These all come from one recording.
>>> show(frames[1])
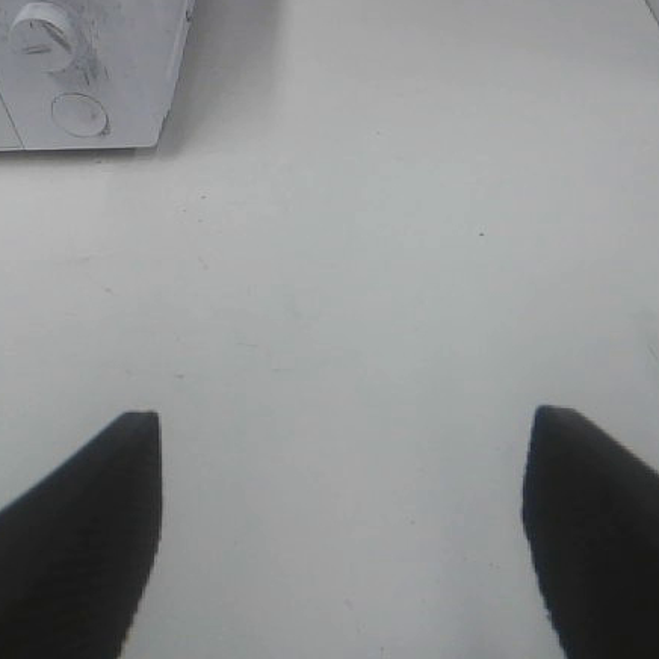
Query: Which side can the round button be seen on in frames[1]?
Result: Left
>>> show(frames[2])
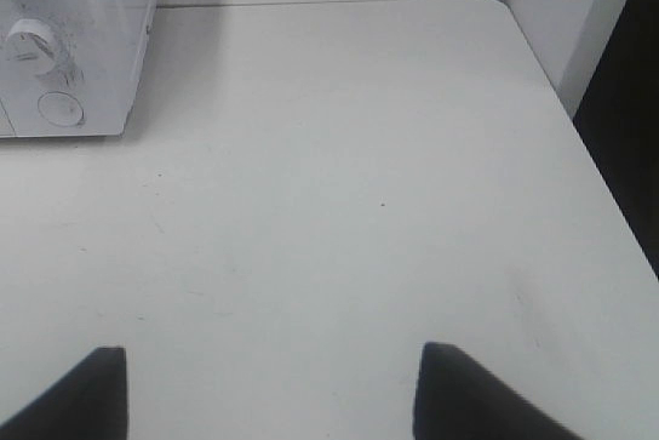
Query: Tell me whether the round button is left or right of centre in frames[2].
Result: Left
